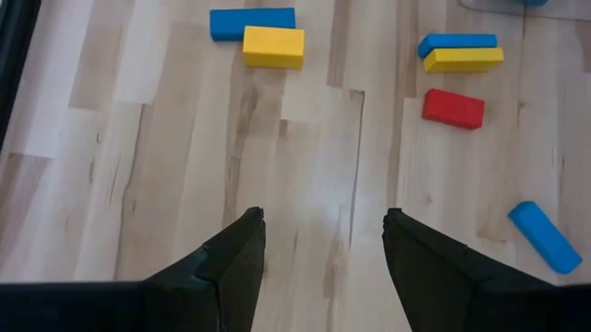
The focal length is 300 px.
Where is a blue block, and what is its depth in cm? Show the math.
Location: (528, 217)
Opposite edges: (534, 246), (556, 228)
Span in pixels = √((556 − 534)² + (246 − 228)²) = 28 px
Actual span ≈ 2.8 cm
Distance = focal length × actual span / span in pixels = 300 × 2.8 / 28 = 30.0 cm
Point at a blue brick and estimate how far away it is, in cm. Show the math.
Location: (436, 41)
Opposite edges: (418, 47), (494, 35)
Span in pixels = √((494 − 418)² + (47 − 35)²) = 77 px
Actual span ≈ 7.9 cm
Distance = focal length × actual span / span in pixels = 300 × 7.9 / 77 = 30.8 cm
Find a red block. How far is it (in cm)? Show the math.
Location: (456, 110)
Opposite edges: (424, 102), (483, 116)
Span in pixels = √((483 − 424)² + (116 − 102)²) = 61 px
Actual span ≈ 6.3 cm
Distance = focal length × actual span / span in pixels = 300 × 6.3 / 61 = 31.0 cm
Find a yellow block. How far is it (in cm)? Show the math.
Location: (273, 44)
Opposite edges: (243, 45), (303, 49)
Span in pixels = √((303 − 243)² + (49 − 45)²) = 60 px
Actual span ≈ 6.0 cm
Distance = focal length × actual span / span in pixels = 300 × 6.0 / 60 = 30.0 cm
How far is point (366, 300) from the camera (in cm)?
29.6
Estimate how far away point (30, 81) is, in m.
0.308
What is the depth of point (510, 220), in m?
0.316
